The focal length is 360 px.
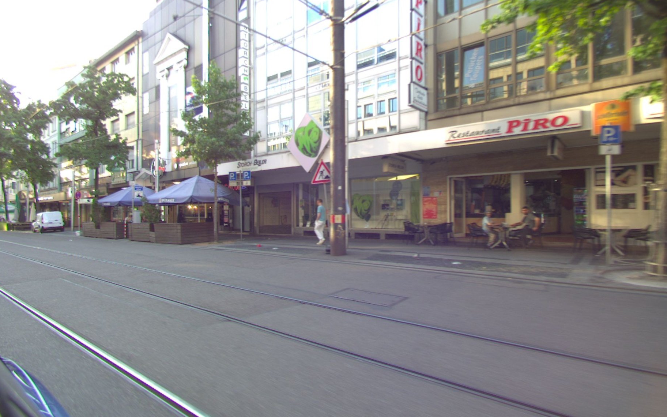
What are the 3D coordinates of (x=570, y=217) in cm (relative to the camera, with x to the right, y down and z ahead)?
(1062, 41, 1664)

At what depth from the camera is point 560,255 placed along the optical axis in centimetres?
1041

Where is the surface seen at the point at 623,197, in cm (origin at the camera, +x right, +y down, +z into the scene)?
(851, -31, 1092)

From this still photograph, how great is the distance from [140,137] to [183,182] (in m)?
11.9

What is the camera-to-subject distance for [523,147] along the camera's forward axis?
1254cm

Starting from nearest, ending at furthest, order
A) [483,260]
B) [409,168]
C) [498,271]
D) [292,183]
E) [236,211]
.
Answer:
[498,271], [483,260], [409,168], [292,183], [236,211]

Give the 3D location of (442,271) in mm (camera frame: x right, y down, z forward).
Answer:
(2550, 1430, 8644)

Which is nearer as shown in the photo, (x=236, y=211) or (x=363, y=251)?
(x=363, y=251)

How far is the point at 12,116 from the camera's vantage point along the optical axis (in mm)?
32956

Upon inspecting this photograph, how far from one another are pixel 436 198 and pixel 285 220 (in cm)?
1157

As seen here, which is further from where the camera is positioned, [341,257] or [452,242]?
[452,242]

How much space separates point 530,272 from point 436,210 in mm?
6450

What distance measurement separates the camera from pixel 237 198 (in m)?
20.1

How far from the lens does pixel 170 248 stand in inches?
621

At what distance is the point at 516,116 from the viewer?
404 inches

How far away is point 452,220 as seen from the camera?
14.2 meters

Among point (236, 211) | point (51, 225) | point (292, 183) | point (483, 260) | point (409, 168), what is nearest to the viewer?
point (483, 260)

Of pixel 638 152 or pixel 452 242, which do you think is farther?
pixel 452 242

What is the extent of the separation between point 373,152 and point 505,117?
4426mm

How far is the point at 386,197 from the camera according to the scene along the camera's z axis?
17.1m

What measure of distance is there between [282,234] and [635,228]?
1708cm

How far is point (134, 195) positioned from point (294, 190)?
32.9ft

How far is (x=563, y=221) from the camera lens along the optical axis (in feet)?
55.1
